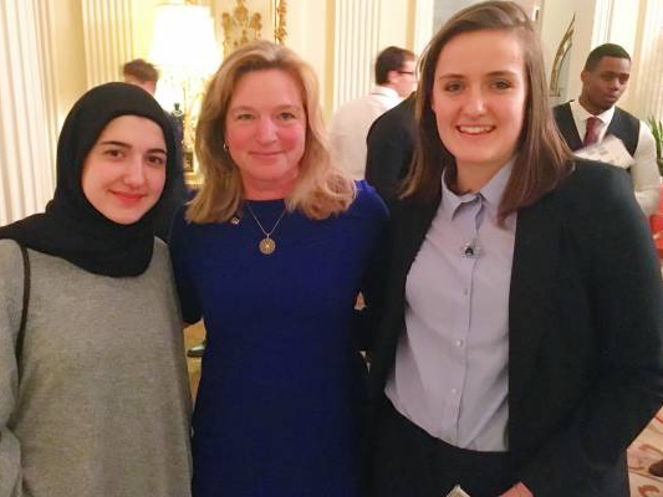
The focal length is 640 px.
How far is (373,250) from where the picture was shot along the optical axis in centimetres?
158

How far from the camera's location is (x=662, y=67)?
6.16 meters

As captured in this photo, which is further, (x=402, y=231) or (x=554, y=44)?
(x=554, y=44)

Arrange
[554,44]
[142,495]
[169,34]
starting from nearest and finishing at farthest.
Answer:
[142,495], [169,34], [554,44]

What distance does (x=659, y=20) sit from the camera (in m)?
6.08

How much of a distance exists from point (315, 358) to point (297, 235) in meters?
0.30

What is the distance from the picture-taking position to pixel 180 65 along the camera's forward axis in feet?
16.4

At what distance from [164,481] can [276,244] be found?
0.59 m

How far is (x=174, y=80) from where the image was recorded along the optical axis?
207 inches

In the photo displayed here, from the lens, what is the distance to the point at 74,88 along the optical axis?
505cm

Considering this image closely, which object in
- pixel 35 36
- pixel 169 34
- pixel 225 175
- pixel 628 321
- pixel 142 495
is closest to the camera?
pixel 628 321

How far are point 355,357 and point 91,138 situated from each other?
31.6 inches

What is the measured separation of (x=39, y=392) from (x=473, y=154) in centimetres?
95

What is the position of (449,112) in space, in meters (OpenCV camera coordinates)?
(0.23, -0.26, 1.24)

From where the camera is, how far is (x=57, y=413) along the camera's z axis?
122cm

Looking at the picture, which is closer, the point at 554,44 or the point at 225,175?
the point at 225,175

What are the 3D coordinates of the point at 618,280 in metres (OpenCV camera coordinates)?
(0.51, 0.06, 1.14)

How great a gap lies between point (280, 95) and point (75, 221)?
56cm

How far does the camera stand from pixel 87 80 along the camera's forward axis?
5.08m

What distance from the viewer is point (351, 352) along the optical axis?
5.21ft

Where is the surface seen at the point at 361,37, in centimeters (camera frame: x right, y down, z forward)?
(26, -182, 554)

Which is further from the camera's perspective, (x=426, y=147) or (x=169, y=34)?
(x=169, y=34)

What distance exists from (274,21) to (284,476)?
4530 mm
